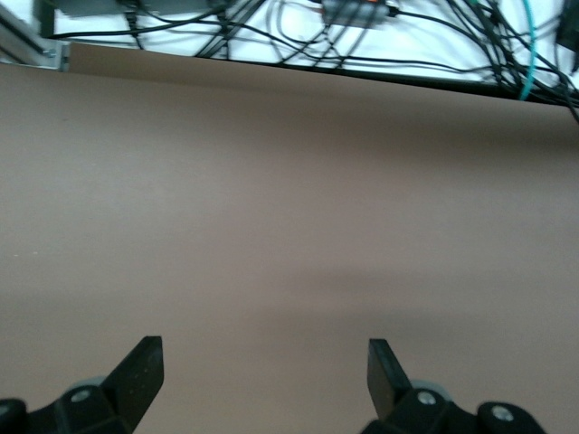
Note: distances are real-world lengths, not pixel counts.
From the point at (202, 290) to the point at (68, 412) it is 0.406 m.
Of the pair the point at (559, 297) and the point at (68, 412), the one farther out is the point at (559, 297).
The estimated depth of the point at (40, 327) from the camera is 0.475 m.
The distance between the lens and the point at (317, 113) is 0.512 m.
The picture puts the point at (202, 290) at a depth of 0.496 m.
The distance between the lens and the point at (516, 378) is 0.539 m.
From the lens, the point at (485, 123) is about 0.536 m away.
